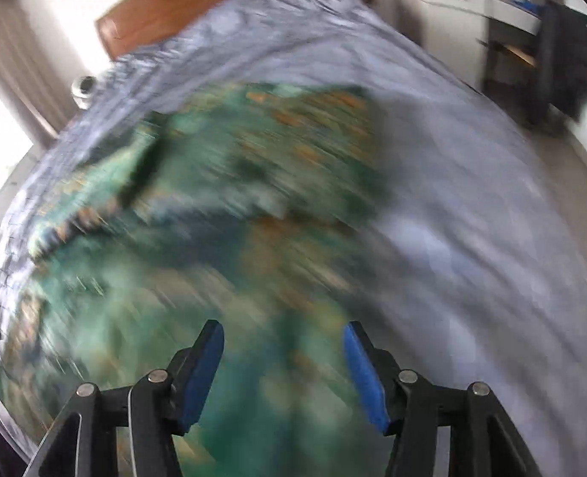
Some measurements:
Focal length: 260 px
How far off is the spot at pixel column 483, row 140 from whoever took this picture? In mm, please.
236mm
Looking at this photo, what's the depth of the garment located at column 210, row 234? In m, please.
0.218m
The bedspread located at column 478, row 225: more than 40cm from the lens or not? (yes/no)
no
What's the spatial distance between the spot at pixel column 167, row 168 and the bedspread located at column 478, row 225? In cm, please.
33.2cm
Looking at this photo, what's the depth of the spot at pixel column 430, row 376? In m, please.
0.140m
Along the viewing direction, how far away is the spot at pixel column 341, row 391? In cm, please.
12.7cm
